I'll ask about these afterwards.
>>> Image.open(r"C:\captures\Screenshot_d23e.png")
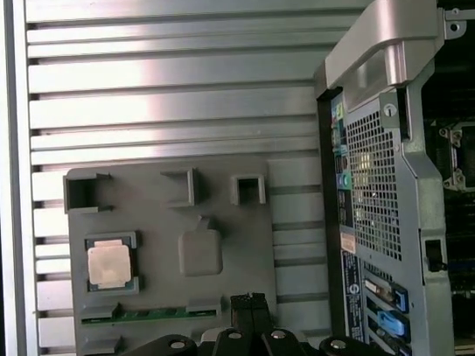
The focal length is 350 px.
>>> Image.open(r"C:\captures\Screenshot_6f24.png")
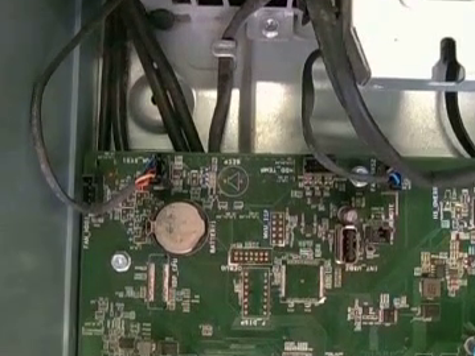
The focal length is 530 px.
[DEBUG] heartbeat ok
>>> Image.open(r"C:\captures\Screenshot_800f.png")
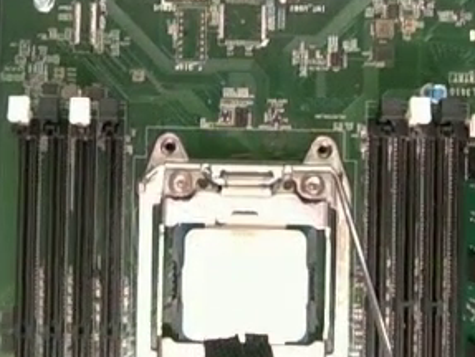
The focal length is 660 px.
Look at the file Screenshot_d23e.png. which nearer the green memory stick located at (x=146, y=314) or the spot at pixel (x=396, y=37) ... the spot at pixel (x=396, y=37)
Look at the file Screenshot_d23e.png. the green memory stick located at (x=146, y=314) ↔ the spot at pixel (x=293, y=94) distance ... 11.2 inches
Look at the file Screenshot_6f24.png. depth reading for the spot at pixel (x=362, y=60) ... 5.2 inches
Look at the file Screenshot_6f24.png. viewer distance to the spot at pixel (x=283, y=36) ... 9.0 inches
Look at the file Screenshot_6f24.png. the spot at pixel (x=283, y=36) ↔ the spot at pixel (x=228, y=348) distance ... 5.2 inches
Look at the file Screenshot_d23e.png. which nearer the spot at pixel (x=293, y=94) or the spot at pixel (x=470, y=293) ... the spot at pixel (x=470, y=293)
